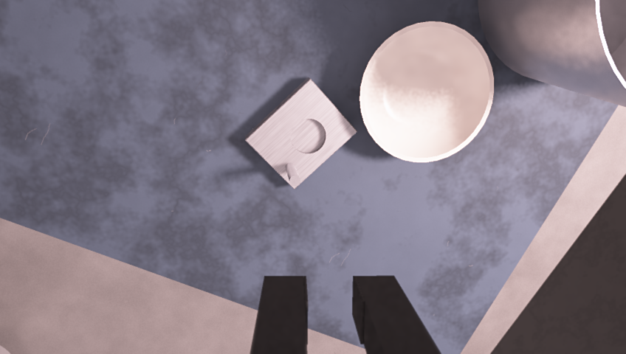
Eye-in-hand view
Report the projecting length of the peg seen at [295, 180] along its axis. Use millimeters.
33
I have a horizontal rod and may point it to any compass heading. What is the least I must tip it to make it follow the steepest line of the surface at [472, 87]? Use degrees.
53
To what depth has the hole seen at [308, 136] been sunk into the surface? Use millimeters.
4
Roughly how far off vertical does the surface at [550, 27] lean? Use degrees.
4
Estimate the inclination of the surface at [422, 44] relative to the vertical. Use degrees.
46
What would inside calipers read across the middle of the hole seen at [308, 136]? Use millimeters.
25
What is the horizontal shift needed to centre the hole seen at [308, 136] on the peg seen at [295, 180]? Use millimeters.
25
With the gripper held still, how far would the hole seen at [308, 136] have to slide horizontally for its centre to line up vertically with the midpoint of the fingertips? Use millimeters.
21
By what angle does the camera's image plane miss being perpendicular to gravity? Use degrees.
18
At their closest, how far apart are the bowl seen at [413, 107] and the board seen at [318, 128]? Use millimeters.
11
